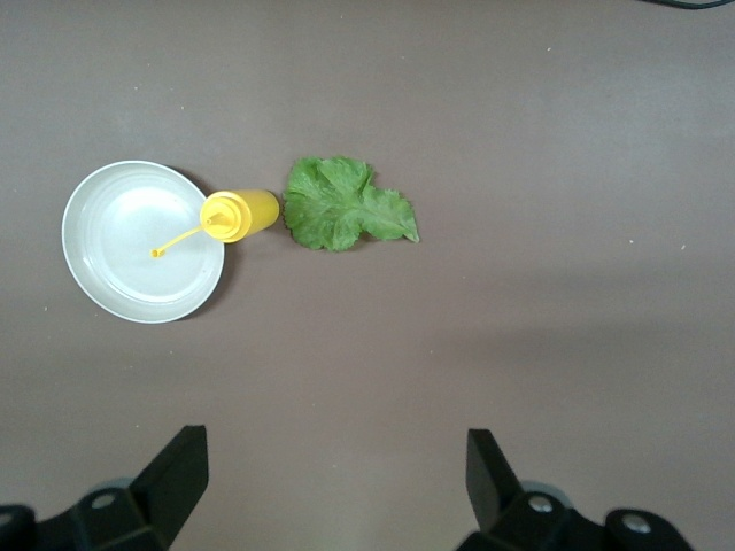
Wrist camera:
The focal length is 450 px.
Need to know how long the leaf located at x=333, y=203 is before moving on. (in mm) 151 mm
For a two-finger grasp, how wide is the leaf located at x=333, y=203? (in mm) 99 mm
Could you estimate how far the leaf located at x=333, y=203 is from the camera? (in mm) 534 mm
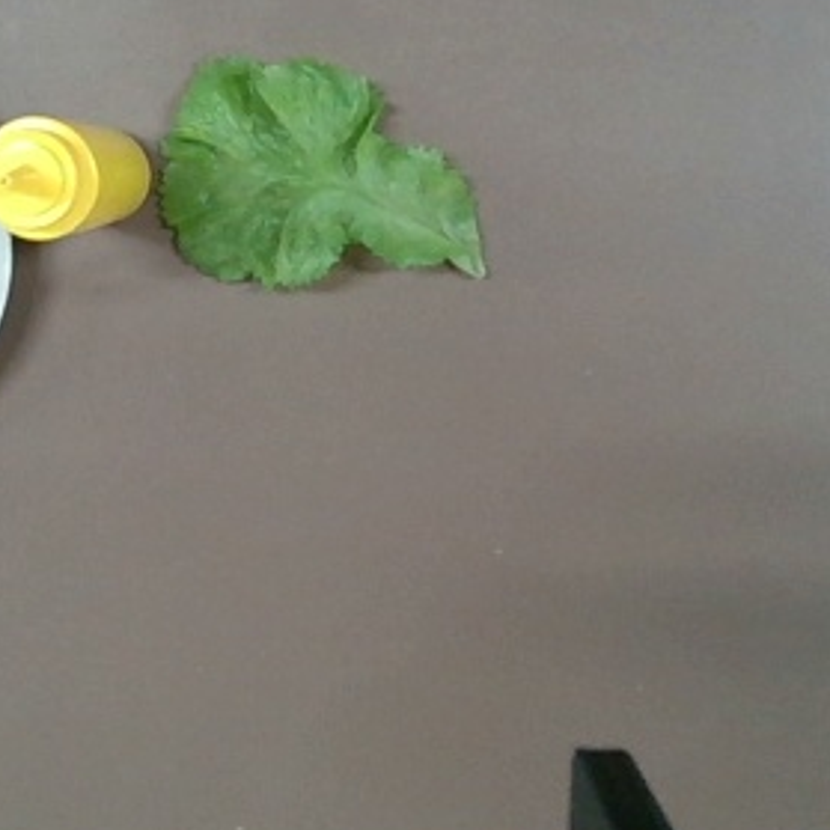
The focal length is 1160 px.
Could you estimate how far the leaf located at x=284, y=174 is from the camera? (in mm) 571 mm
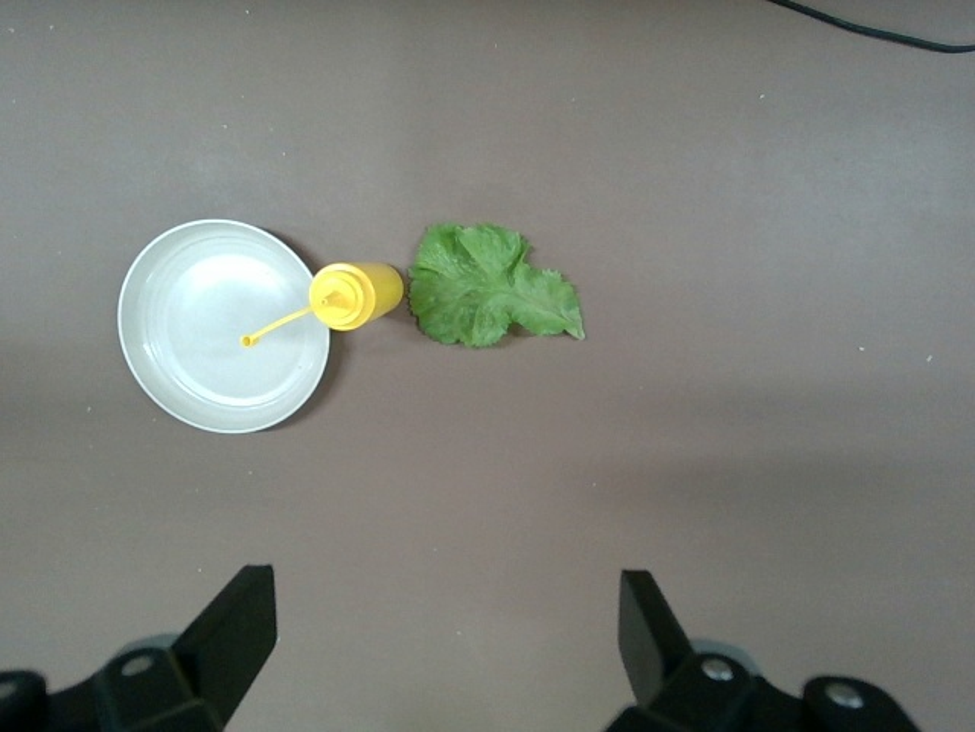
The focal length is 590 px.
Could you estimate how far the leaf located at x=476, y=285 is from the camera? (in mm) 542 mm
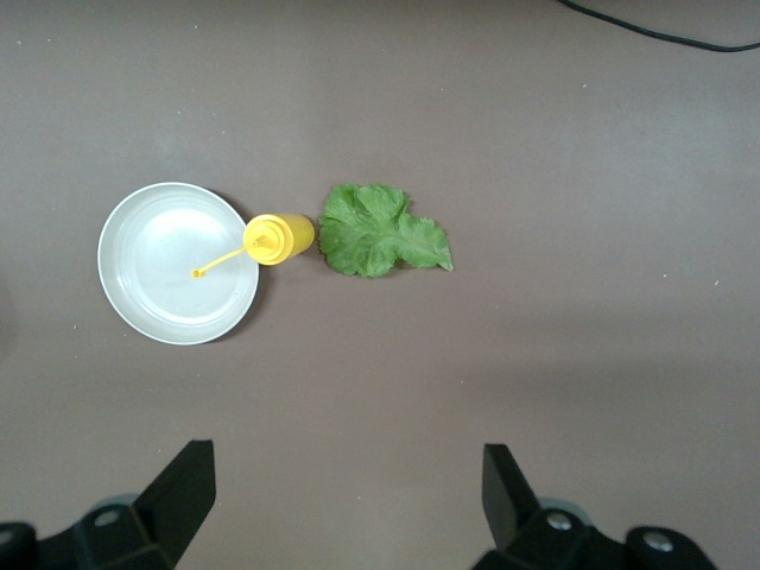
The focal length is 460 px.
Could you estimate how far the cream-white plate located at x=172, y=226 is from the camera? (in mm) 566 mm
